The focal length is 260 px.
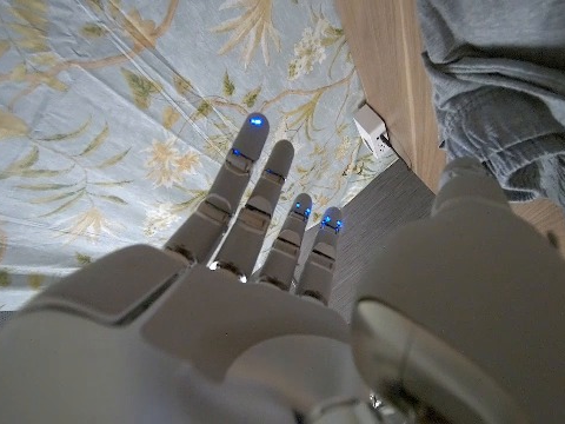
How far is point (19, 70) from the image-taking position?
0.305 m

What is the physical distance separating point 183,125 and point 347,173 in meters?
0.561

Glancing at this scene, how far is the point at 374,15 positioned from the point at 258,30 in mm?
166

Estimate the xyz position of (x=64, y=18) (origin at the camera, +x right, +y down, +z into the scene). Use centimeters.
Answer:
(-23.4, -19.1, 29.4)

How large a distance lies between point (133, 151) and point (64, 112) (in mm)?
98

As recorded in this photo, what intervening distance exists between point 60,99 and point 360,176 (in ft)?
2.554

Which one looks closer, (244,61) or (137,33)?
(137,33)

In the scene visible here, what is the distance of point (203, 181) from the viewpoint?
0.559 meters

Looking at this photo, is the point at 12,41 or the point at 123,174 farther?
the point at 123,174

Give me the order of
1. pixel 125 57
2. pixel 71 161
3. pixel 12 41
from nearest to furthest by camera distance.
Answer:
pixel 12 41 → pixel 125 57 → pixel 71 161

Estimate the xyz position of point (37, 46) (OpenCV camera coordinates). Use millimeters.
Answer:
(-266, -166, 298)

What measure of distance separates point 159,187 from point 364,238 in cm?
164.3

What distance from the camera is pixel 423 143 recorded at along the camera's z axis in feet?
1.645

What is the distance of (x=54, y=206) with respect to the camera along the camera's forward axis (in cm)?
43.7

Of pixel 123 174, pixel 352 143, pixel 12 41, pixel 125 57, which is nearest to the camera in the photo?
pixel 12 41

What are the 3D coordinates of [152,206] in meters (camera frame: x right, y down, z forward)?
(-0.263, -0.009, 0.539)

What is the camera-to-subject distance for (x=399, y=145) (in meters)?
0.656

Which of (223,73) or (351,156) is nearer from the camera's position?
(223,73)

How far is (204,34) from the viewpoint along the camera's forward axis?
0.369 metres

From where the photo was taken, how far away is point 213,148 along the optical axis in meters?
0.513

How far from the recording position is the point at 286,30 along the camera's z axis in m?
0.422

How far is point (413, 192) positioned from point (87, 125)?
73.95 inches

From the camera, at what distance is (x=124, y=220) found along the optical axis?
1.727 feet
